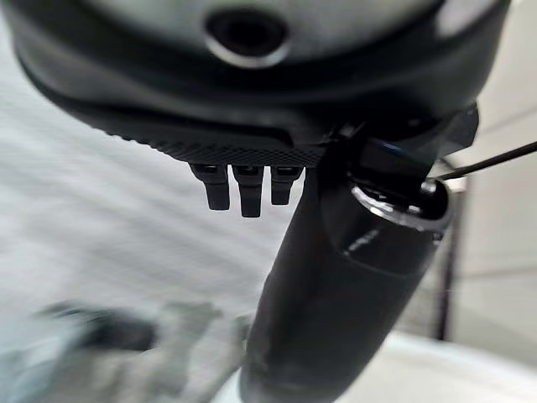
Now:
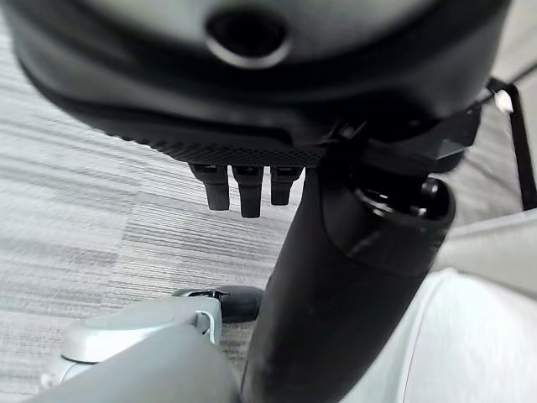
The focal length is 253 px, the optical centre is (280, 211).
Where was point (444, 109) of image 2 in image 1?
on the gripper
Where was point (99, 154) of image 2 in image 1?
hidden
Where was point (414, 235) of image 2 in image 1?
on the gripper
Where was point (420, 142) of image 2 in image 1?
on the gripper
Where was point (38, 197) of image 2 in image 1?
[40, 154]
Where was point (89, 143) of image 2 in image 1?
hidden
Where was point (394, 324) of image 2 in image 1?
on the gripper
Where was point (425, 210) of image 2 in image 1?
on the gripper
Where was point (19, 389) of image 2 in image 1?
out of view
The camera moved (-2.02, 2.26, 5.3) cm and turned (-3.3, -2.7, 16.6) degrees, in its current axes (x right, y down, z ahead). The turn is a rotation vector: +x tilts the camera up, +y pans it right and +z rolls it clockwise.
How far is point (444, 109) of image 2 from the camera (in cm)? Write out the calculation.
Same point in image 1: it moves with the camera, so can't triangulate
Estimated depth ≈ 5.9 cm
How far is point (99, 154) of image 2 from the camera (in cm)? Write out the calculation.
Same point in image 1: hidden, so can't triangulate
Estimated depth ≈ 51.8 cm
